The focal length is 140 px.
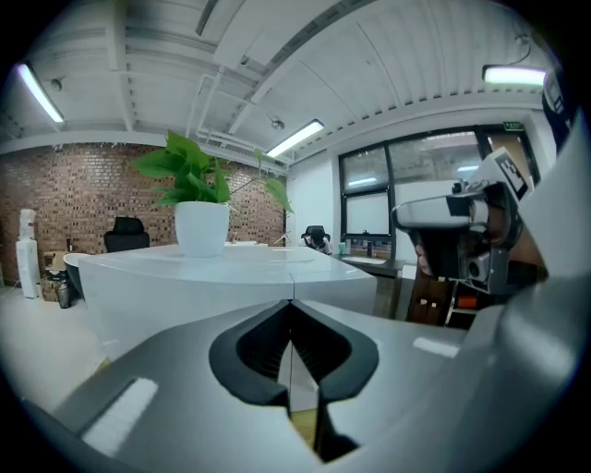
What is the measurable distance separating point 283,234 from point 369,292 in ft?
10.865

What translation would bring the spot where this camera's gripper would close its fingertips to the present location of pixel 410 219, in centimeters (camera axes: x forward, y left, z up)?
(0.4, -10.8, 6.7)

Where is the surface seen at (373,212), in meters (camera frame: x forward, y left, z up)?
(2.237, -1.412, 0.381)

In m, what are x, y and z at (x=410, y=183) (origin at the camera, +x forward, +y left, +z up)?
(1.767, -1.872, 0.804)

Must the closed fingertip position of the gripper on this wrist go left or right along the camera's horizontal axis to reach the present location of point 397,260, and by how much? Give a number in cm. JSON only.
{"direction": "right", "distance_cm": 107.9}

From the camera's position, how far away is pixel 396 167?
1.895 m

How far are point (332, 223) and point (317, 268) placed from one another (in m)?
2.428

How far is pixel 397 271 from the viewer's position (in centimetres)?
91.3

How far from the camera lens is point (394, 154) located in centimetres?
188.6

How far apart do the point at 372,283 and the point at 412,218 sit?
0.080 m

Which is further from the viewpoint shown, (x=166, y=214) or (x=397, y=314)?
(x=166, y=214)

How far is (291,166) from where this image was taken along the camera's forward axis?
10.771 ft

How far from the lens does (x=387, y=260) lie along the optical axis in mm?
1317

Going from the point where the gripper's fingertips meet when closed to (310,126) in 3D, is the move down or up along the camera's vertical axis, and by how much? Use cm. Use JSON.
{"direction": "up", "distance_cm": 152.9}

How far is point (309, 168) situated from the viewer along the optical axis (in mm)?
2875

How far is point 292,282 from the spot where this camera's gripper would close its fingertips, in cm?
2.1

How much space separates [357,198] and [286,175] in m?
1.850

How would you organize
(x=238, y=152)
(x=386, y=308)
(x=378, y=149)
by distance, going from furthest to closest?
(x=238, y=152)
(x=378, y=149)
(x=386, y=308)

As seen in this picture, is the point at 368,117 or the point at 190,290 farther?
the point at 368,117

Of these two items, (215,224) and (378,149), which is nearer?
(215,224)

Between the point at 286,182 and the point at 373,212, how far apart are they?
7.107 ft

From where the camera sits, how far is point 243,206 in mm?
2748

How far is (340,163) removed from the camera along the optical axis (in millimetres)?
2632

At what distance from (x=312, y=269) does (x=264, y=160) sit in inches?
131.14

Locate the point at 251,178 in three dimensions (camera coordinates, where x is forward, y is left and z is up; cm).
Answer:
(284.8, 90.1, 119.5)

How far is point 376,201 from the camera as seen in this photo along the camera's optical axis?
2195 mm

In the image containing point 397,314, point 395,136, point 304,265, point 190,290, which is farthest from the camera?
point 395,136
